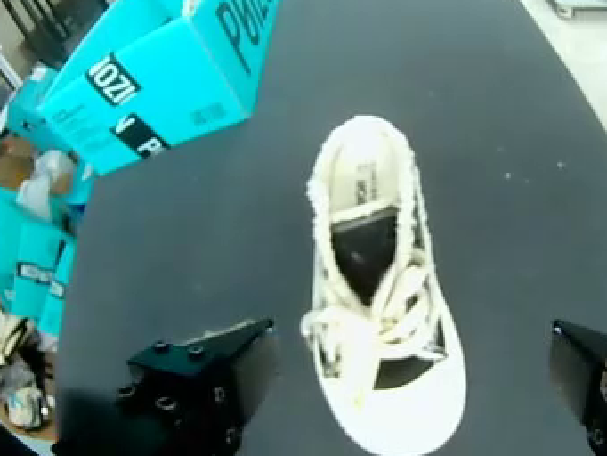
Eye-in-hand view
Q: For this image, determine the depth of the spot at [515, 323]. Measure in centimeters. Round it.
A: 23cm.
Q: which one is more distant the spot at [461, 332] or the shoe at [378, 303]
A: The spot at [461, 332].
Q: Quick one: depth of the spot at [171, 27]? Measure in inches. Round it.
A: 13in.
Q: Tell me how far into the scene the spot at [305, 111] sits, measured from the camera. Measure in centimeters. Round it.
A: 42cm.
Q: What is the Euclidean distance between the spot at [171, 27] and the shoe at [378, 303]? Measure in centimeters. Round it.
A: 33cm.
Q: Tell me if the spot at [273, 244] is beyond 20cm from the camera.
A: Yes.
